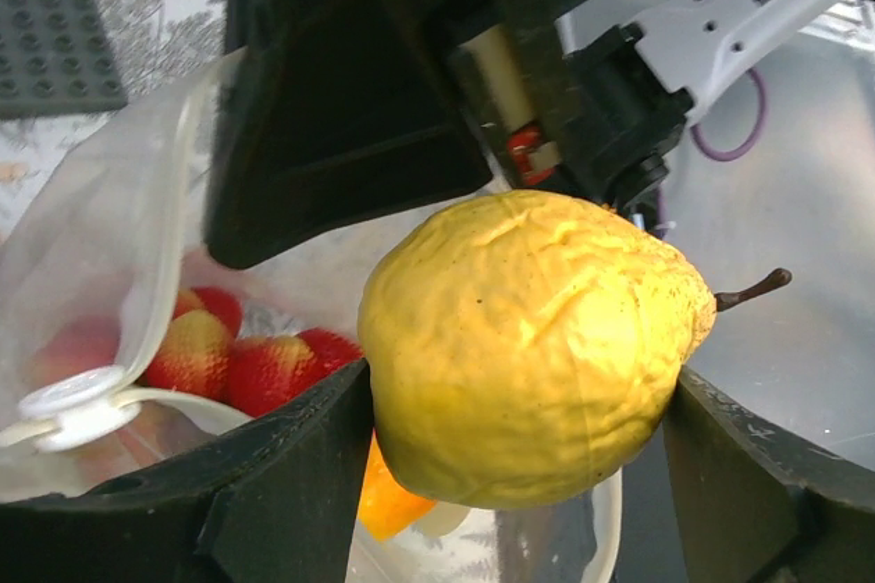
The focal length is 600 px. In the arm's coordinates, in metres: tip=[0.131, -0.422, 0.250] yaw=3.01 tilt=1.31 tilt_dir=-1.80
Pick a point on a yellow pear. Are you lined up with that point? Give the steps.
Yellow pear: pixel (532, 340)
Where the gripper would land if lowered straight down: (517, 377)
Gap right in the picture ≈ -0.012 m (measured in the arm's xy plane; from this camera angle, the point appears right of the landing spot)
Gap up in the picture ≈ -0.005 m (measured in the arm's xy plane; from this camera angle, the point appears above the landing spot)
Picture right, in the arm's axes = (cos(yaw), sin(yaw)) = (cos(3.01), sin(3.01)) = (-0.991, 0.131)
Picture up, in the arm's axes = (-sin(yaw), cos(yaw)) = (-0.131, -0.991)
Move = gap right × picture right + gap up × picture up = -0.012 × (-0.991, 0.131) + (-0.005) × (-0.131, -0.991) = (0.013, 0.003) m
Target = tip + move = (0.131, -0.422) + (0.013, 0.003) = (0.144, -0.419) m
Length of the move = √(0.013² + 0.003²) = 0.013 m
Lined up (within 0.02 m)? 0.013 < 0.02, so yes
